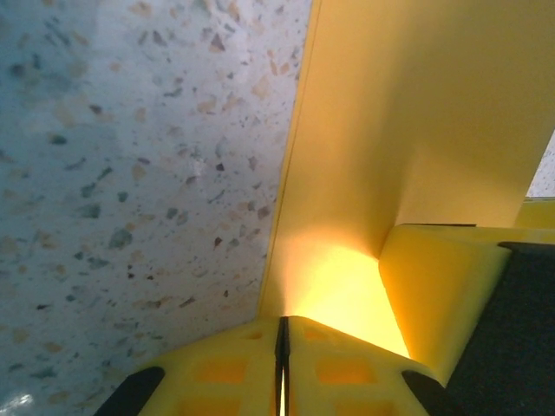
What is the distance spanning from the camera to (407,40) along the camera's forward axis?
0.08m

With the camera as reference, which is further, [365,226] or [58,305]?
[365,226]

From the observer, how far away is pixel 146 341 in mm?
67

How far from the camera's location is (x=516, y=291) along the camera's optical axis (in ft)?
0.20

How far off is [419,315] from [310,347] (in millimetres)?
28

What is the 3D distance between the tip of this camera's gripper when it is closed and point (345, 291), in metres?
0.02

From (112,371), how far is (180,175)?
0.133 feet

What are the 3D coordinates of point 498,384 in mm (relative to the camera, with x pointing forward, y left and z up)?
(63, -42, -34)

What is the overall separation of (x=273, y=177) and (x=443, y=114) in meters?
0.06

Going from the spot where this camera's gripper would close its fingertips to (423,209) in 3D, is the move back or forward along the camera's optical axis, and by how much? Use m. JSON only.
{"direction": "forward", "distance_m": 0.021}

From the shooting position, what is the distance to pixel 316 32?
0.206 ft

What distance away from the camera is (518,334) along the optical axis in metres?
0.06

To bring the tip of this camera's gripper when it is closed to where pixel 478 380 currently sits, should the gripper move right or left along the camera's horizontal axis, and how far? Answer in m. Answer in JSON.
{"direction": "right", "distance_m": 0.038}

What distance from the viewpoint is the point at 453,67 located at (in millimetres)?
93

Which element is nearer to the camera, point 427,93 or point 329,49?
point 329,49

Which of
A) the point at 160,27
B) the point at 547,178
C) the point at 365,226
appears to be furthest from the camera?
the point at 547,178

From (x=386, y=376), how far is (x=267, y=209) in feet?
0.13

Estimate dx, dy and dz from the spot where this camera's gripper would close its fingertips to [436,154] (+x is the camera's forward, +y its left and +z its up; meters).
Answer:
(0.012, -0.049, 0.051)

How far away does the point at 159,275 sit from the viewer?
2.46 inches

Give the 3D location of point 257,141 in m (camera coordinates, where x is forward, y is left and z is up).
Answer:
(0.064, 0.004, 0.013)

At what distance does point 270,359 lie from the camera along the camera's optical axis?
6.7 cm

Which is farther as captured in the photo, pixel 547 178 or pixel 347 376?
pixel 547 178

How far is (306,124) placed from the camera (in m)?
0.07

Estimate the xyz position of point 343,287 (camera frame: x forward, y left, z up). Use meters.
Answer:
(0.102, -0.020, -0.024)

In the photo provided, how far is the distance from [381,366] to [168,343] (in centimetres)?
4.3

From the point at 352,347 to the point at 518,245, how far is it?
38 mm

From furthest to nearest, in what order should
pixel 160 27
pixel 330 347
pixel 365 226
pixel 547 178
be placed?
pixel 547 178, pixel 365 226, pixel 330 347, pixel 160 27
